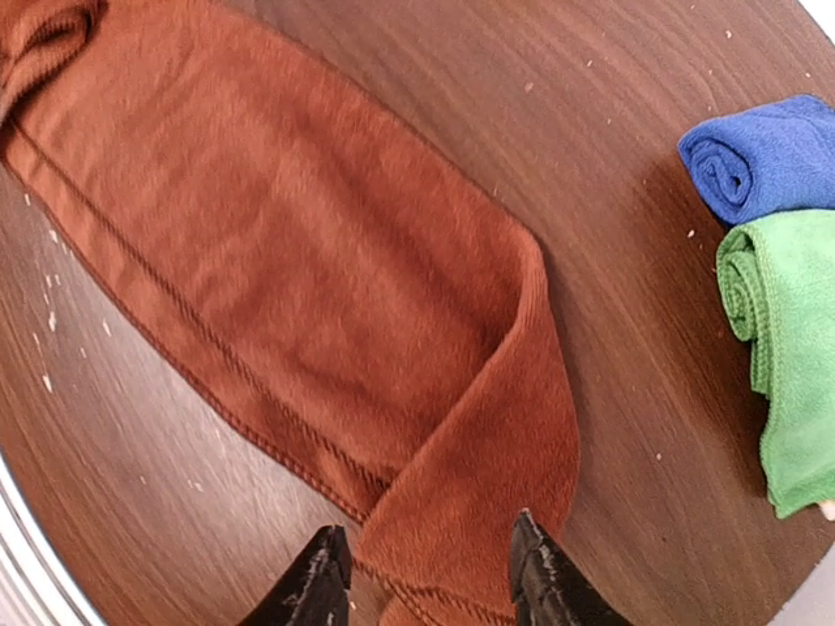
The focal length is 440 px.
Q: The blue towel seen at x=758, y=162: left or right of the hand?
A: right
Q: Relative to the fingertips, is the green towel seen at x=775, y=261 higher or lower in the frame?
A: higher
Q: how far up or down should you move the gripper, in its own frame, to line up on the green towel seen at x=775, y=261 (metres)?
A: 0.048 up
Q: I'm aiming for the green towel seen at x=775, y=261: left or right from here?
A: right
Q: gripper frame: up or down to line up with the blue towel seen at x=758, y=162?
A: up
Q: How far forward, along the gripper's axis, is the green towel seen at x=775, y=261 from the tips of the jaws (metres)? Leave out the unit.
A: 0.077
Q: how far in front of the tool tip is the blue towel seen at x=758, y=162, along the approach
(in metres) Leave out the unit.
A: 0.092
